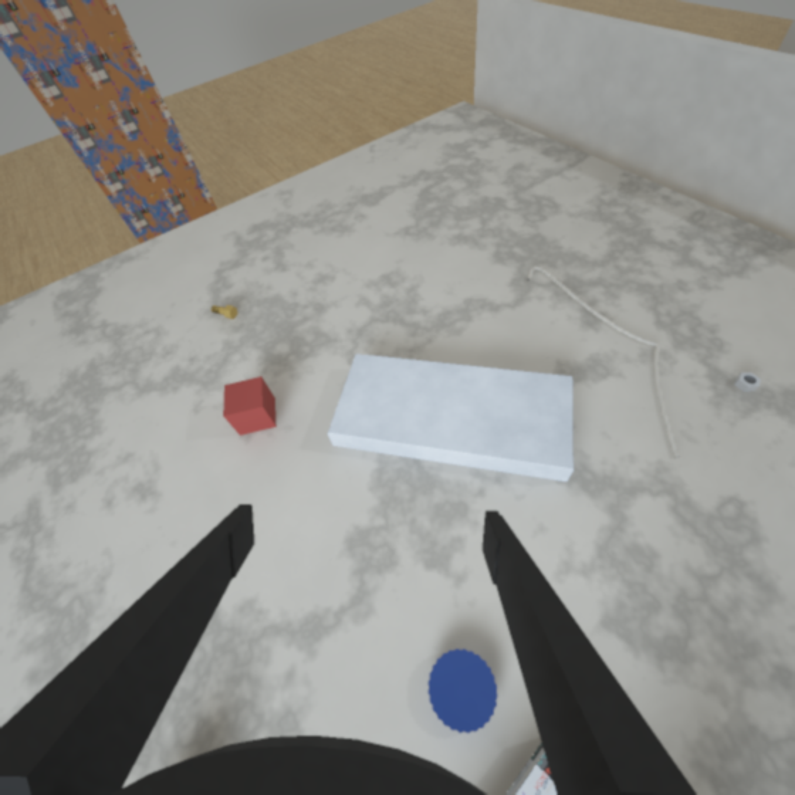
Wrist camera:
Operator: The cube at (249, 406) left of the gripper? (yes/no)
Robot: Yes.
Operator: The box at (459, 415) left of the gripper? (yes/no)
Robot: No.
Operator: The cap at (462, 690) left of the gripper? (yes/no)
Robot: No.
Operator: The bolt at (226, 311) left of the gripper? (yes/no)
Robot: Yes.
